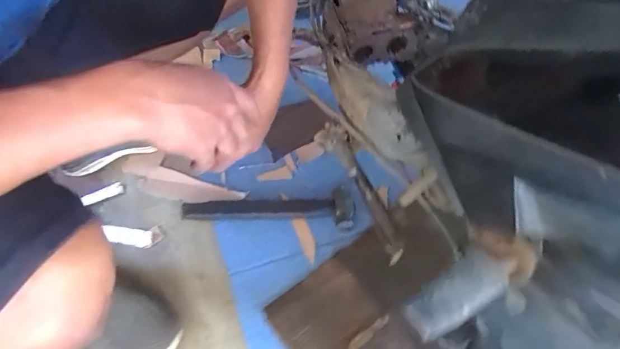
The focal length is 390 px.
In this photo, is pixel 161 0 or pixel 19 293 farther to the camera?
pixel 161 0

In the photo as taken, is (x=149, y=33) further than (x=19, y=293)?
Yes

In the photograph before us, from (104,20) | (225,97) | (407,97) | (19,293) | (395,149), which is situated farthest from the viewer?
(104,20)

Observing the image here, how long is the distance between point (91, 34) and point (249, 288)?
0.450 m

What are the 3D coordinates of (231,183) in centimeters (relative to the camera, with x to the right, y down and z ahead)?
(-15.3, 1.8, 77.2)

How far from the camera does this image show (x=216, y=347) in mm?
603

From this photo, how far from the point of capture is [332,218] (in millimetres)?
728

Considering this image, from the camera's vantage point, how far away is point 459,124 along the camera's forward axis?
327 millimetres

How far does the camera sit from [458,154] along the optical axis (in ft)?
1.051

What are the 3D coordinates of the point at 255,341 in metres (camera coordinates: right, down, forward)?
(-0.084, 0.257, 0.605)

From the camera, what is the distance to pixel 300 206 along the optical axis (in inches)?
29.43

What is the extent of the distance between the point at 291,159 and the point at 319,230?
180mm

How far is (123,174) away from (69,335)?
0.584 metres

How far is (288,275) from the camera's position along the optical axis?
2.202 feet

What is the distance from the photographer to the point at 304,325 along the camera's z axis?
606 mm

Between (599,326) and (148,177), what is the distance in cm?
74.8

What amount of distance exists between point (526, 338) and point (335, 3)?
0.577m

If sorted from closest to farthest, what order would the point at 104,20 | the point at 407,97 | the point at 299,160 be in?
the point at 407,97 → the point at 104,20 → the point at 299,160

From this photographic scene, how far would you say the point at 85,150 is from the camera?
26.8 centimetres

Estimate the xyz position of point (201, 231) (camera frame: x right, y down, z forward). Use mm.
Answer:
(-192, 101, 699)

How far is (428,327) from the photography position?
0.814ft

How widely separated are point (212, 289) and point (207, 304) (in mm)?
25
